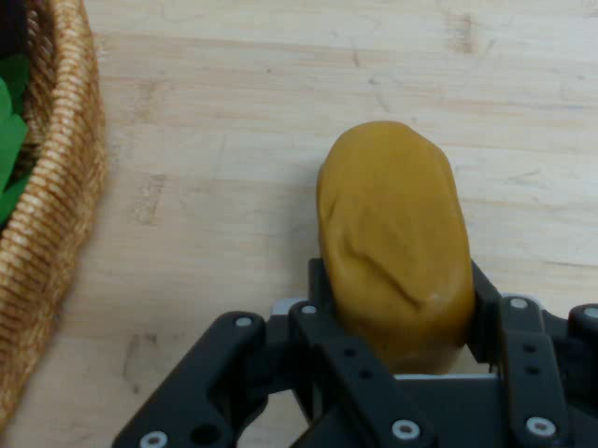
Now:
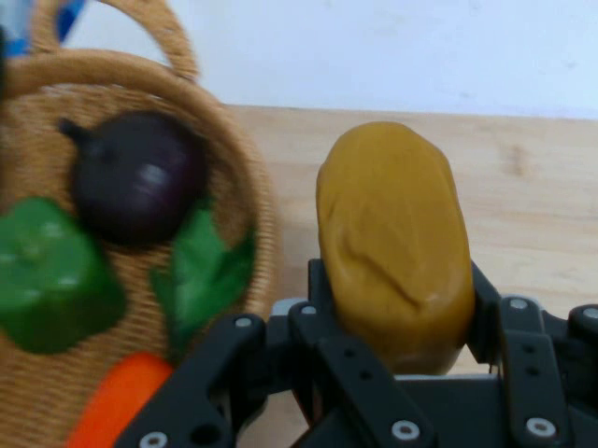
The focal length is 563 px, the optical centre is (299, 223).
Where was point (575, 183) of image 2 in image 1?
[540, 63]
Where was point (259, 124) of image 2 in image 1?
out of view
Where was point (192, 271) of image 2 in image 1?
out of view
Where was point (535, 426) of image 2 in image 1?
on the gripper
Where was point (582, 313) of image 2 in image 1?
on the gripper
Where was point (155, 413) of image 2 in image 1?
on the gripper
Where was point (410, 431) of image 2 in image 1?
on the gripper
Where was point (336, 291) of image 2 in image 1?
moved
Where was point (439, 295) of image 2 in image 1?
moved
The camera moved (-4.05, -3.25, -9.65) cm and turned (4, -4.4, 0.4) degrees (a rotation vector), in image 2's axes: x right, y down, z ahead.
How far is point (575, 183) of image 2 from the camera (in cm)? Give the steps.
Match in image 1: (540, 63)
Lens distortion: small
With the camera's turn undone = (540, 63) rotated by (-4, 4.4, -0.4) degrees = (587, 98)
Disparity in y = 98 − 183 = -85 px
Pixels from centre = 98 − 223 = -125 px
Depth = (focal length × move down − pixels from centre × move ahead) ÷ disparity = (563 × (-3.25) − (-125) × (-9.65)) ÷ (-85) = (-1829.75 − 1206.25) ÷ (-85) = -3036 ÷ (-85) = 35.7 cm
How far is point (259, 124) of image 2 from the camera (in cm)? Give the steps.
Match in image 1: out of view, so can't triangulate
Depth ≈ 40.7 cm
